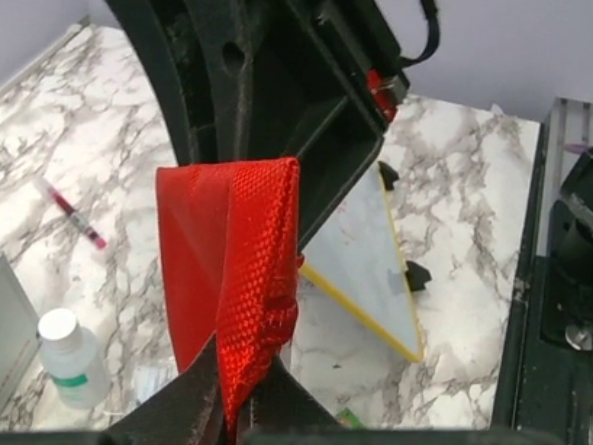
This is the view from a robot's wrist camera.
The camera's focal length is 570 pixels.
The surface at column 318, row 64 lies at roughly 18.5cm from the camera.
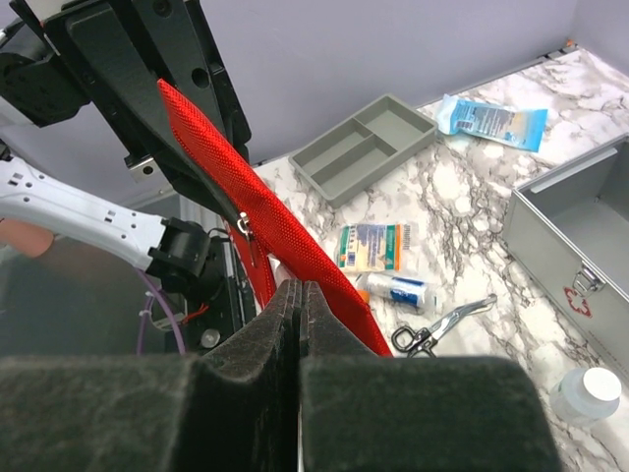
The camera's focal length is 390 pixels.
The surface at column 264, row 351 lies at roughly 7.8cm from the camera.
